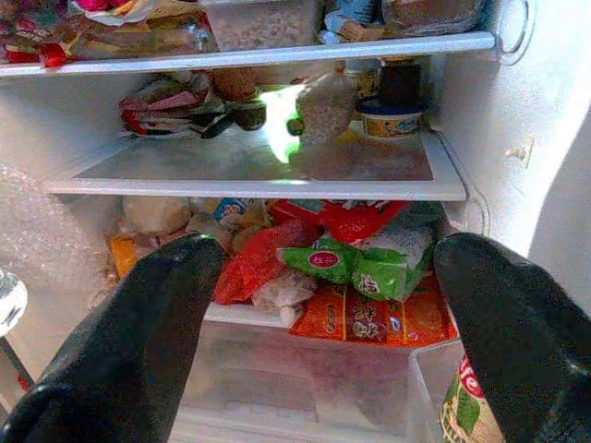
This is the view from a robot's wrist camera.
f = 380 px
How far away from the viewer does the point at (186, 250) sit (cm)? 8.5 cm
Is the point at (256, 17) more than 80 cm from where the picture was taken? no
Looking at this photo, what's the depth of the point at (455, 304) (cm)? 9.5 cm
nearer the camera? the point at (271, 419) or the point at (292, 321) the point at (292, 321)
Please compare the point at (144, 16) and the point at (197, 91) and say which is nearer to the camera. the point at (144, 16)
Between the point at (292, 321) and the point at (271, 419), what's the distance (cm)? 29.1 cm
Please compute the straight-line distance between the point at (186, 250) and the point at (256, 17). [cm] 32.4 cm
